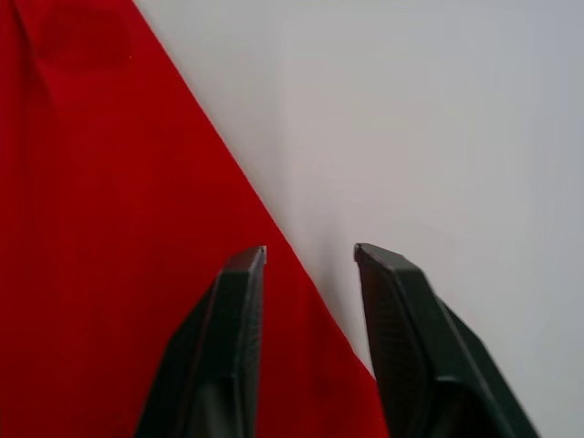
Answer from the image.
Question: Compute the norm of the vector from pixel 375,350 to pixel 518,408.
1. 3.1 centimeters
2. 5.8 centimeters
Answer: 1

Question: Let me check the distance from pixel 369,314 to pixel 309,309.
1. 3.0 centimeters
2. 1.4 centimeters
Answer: 1

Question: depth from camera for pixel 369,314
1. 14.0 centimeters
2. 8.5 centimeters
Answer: 2

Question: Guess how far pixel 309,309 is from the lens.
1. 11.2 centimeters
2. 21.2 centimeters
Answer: 1

